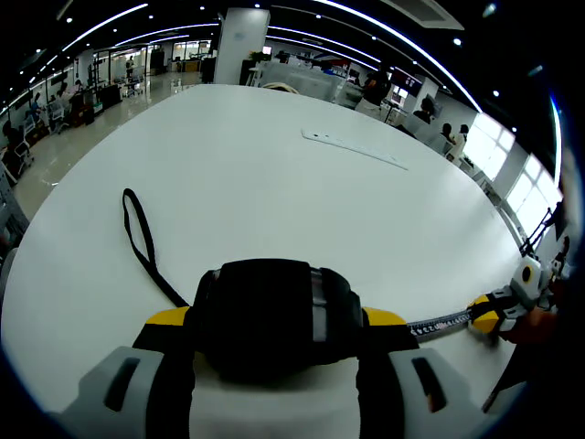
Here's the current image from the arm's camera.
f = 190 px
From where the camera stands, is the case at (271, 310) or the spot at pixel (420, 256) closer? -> The case at (271, 310)
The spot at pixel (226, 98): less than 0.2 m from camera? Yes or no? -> No
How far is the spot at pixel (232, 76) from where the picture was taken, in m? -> About 3.560 m
